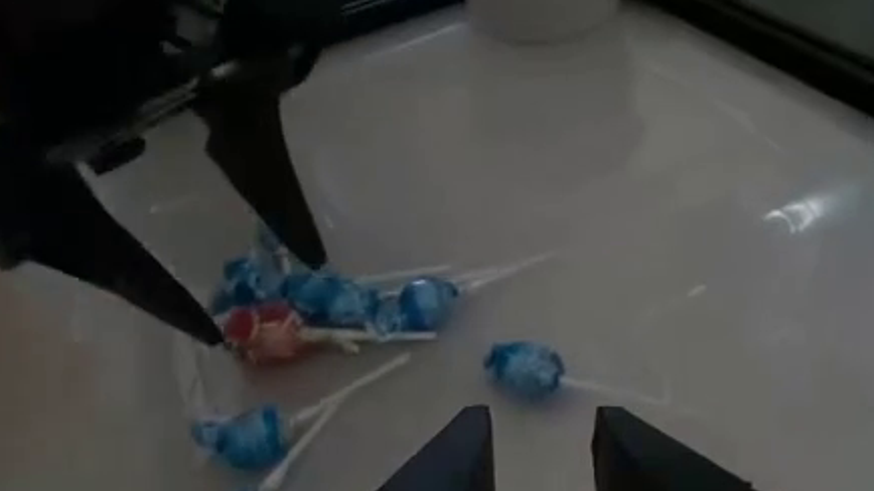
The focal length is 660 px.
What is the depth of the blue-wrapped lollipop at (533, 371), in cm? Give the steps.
Actual size ≈ 2.9 cm
Edge pixels: (491, 350), (558, 384)
Size in pixels = √((558 - 491)² + (384 - 350)²) = 75 px
Depth = focal length × actual size / size in pixels = 660 × 2.9 / 75 = 25.5 cm
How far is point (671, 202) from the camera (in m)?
0.322
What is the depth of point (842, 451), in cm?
22.2
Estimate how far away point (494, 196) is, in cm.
34.3
